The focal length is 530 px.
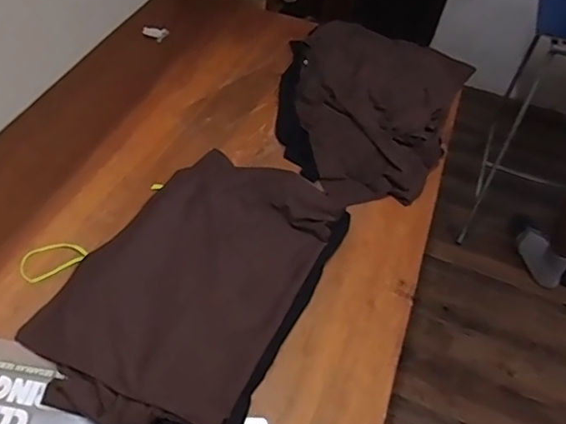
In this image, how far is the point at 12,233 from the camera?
97.9 cm

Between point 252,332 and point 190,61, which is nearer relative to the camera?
point 252,332

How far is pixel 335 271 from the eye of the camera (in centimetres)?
97.0

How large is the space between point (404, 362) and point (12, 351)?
1.26 metres

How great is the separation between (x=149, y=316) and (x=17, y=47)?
61.83 inches

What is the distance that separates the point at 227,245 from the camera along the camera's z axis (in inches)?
37.82

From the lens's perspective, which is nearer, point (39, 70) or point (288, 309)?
point (288, 309)

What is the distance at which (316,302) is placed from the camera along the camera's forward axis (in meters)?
0.93

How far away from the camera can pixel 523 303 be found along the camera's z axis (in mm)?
1958

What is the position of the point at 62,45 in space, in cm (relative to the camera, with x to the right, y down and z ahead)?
(-85.5, -64.4, 197.3)

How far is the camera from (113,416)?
737 mm

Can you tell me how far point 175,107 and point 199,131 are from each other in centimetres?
12.8

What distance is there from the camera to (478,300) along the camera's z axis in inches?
77.19

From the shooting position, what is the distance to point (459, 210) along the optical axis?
217.7 centimetres

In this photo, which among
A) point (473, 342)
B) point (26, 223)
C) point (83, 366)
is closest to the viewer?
point (83, 366)

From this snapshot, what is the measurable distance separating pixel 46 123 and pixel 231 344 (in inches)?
24.73

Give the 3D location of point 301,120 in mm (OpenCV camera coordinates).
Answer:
(39, -203, 1165)

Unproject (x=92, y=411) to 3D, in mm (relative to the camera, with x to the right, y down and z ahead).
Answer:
(-271, 283, 740)

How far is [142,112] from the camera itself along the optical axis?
120.6 cm

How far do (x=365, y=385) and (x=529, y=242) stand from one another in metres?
1.50

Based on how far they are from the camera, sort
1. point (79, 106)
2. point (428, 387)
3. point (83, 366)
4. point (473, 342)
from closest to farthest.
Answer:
point (83, 366) → point (79, 106) → point (428, 387) → point (473, 342)

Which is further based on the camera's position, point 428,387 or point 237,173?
point 428,387

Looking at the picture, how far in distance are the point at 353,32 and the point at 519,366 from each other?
1.24 m
